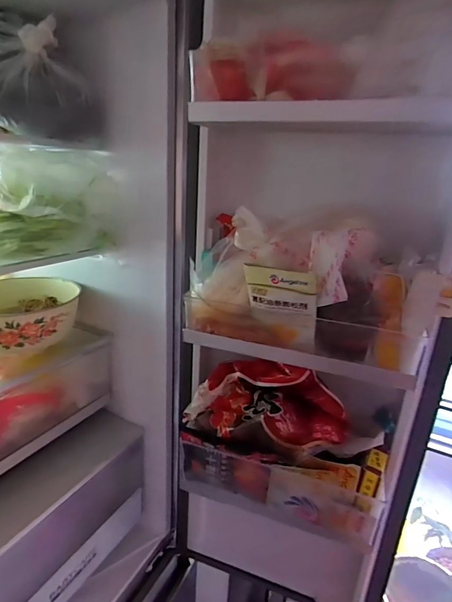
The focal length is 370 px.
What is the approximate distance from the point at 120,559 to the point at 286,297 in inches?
27.88

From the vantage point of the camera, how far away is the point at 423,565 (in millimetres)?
1337

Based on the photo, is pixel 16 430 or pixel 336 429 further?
pixel 16 430

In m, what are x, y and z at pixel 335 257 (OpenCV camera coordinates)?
(0.114, -0.046, 0.383)

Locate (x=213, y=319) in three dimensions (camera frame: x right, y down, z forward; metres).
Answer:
(-0.017, 0.024, 0.481)

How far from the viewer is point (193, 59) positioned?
39.1 cm

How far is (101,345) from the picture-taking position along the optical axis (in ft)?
2.31

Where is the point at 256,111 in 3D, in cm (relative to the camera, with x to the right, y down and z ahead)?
(3.3, -20.3, 39.4)

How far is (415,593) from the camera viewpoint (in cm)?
125.3

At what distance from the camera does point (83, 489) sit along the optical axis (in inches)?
26.26

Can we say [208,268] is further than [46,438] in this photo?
No

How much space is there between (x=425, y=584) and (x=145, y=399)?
1286 millimetres

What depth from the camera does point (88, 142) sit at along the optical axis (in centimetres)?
58.4

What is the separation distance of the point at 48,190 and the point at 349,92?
0.39 metres

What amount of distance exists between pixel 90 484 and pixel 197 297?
0.45m

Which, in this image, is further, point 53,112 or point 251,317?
point 53,112

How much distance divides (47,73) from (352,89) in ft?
1.34

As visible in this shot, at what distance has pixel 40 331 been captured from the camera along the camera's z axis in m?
0.60

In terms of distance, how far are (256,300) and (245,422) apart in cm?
17.8

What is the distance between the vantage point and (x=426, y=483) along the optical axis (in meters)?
2.11

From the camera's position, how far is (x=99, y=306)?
0.76m

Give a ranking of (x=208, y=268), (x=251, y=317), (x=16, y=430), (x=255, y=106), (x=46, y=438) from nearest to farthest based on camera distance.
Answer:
(x=255, y=106)
(x=251, y=317)
(x=208, y=268)
(x=16, y=430)
(x=46, y=438)

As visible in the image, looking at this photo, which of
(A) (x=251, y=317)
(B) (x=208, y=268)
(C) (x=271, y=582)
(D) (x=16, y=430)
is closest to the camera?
(A) (x=251, y=317)
